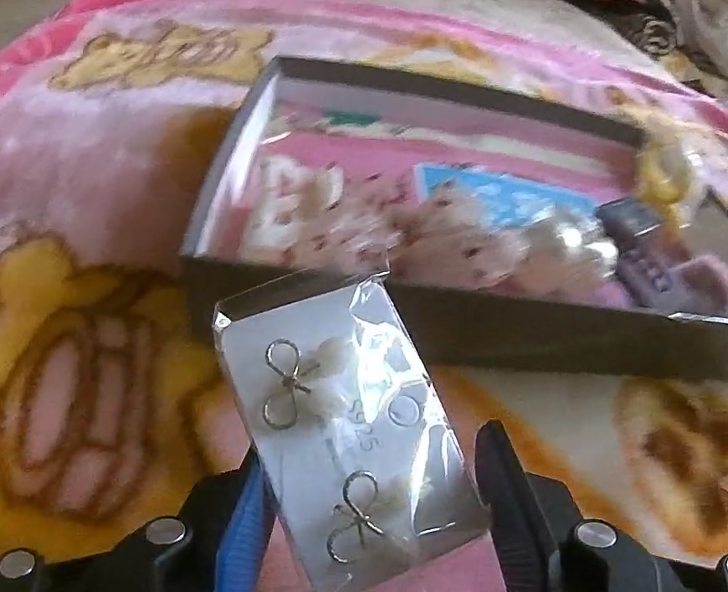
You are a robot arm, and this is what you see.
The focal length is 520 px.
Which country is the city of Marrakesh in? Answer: Morocco
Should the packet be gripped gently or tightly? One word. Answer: Gently
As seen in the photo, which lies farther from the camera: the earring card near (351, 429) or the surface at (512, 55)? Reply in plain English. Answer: The surface at (512, 55) is farther.
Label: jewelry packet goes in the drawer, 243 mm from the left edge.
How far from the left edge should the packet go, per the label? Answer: 243 mm
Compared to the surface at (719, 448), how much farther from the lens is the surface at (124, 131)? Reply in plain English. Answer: Around 112 mm deeper.
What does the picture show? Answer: A gripper holds a small clear packet with a pair of bow-shaped earrings on a white card, in front of an open box of accessories on a colorful patterned blanket.
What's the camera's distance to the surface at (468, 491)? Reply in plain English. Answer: 103 mm, roughly.
